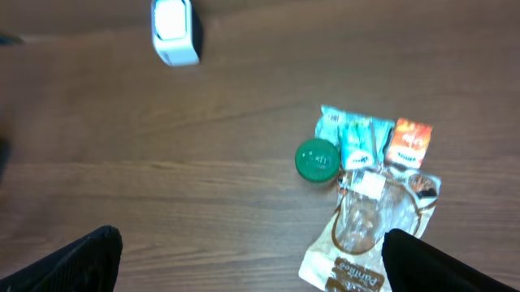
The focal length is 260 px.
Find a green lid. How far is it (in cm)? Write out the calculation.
Position in the image: (317, 159)
Endpoints: (295, 161), (339, 161)
Span in the image = 339 - 295 = 44 px
Actual span ≈ 6.3 cm
Depth = focal length * actual span / span in the image = 260 * 6.3 / 44 = 37.2 cm
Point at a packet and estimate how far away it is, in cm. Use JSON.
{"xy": [388, 195], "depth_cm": 40.5}
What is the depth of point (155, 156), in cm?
55.4
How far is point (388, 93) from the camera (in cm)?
47.4
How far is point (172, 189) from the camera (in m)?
0.522
